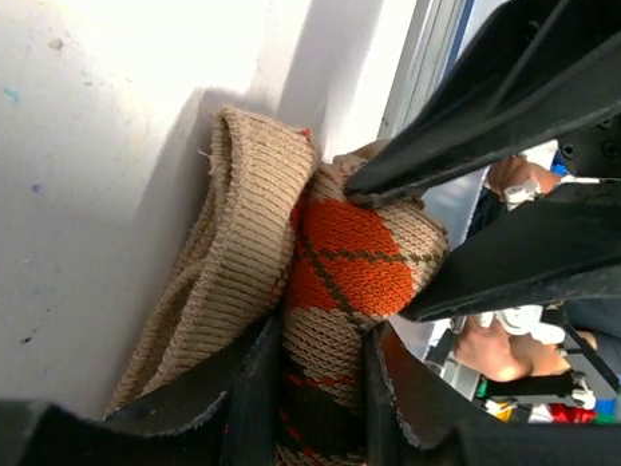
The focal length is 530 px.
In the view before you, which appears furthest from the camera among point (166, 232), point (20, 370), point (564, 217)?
point (564, 217)

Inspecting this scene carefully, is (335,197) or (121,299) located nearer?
(121,299)

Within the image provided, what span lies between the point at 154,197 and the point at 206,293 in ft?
0.07

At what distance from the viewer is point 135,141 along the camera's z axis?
92 millimetres

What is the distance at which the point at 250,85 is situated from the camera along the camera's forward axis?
0.392 feet

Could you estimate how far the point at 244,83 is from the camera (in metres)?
0.12

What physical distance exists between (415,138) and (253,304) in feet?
0.18

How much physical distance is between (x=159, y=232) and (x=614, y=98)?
9.5 cm

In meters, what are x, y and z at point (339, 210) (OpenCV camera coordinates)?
(0.007, -0.005, 0.123)

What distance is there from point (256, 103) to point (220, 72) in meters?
0.02

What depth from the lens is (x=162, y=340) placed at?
110 mm

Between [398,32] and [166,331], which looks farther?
[398,32]

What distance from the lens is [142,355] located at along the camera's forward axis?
109 millimetres

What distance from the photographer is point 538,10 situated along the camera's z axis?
0.469ft

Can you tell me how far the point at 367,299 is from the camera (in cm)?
12.1

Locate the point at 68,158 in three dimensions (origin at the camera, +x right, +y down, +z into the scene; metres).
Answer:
(-0.036, -0.011, 0.080)

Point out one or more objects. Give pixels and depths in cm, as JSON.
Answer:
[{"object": "sock", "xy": [347, 265], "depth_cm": 12.1}]

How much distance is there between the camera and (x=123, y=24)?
82mm
